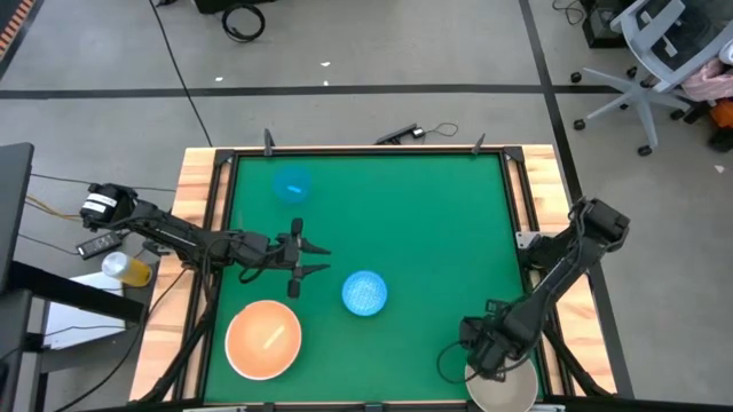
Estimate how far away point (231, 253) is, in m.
0.80
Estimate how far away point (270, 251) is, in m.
0.84
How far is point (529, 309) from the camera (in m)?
0.67
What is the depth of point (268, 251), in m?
0.84
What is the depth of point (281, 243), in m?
0.82
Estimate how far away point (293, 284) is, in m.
0.82
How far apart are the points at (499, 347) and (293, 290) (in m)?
0.45
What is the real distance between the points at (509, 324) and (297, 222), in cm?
50.5
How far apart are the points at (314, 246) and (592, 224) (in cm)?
58.4
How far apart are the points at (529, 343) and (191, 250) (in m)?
0.78
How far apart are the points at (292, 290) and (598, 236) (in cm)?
62.9
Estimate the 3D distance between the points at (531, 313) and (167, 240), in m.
0.79
